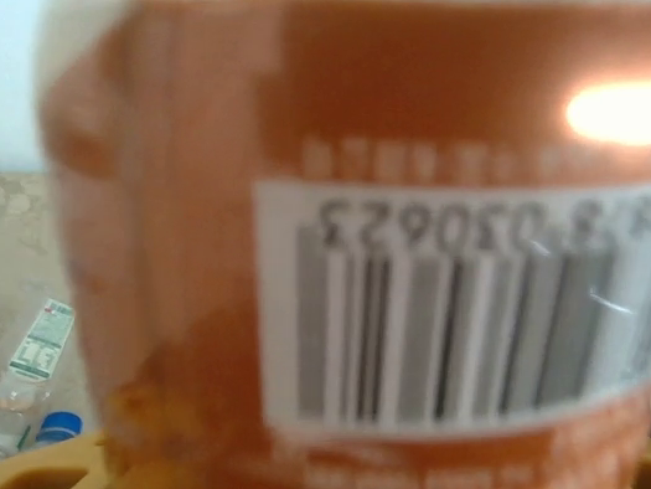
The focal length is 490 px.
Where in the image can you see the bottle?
[380,148]

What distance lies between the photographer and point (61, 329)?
41.9cm

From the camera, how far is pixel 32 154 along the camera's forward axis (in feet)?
2.12

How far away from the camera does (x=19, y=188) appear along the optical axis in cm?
61.5

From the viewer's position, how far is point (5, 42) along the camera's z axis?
1.744ft

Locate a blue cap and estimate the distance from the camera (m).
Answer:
(60, 426), 0.382 m

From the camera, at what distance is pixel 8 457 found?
35.4cm

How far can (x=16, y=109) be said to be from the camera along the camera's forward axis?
590 millimetres

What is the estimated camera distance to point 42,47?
56.0 cm
